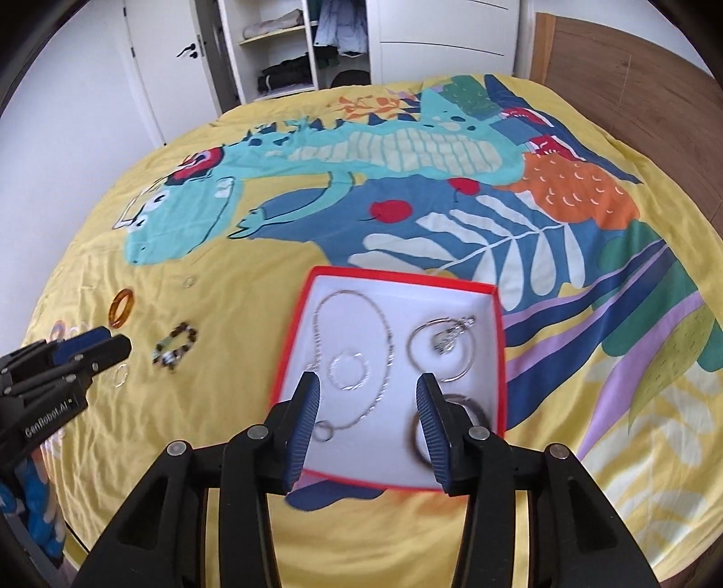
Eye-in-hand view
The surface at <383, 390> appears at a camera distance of 10.4 in.
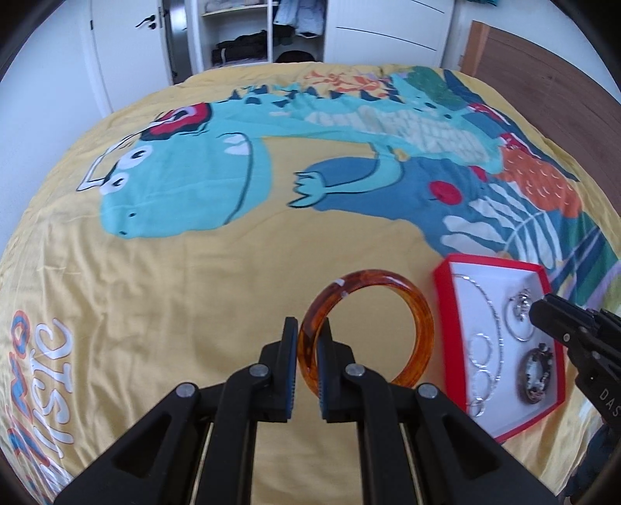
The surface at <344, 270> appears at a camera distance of 9.8 in.
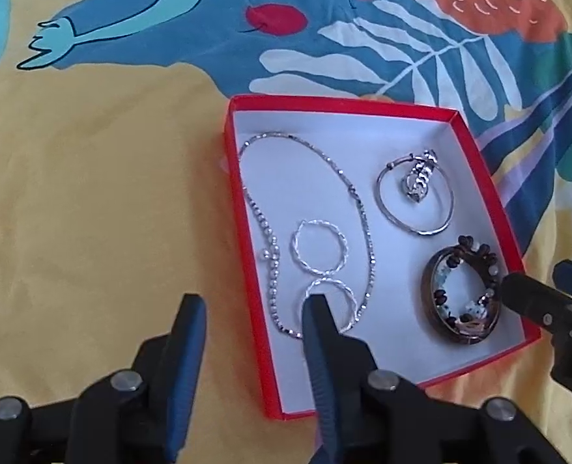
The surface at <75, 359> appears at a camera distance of 7.9 in.
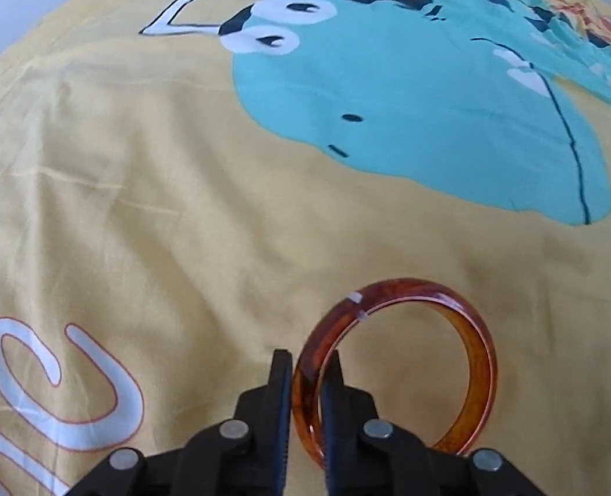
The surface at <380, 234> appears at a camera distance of 6.9 in.
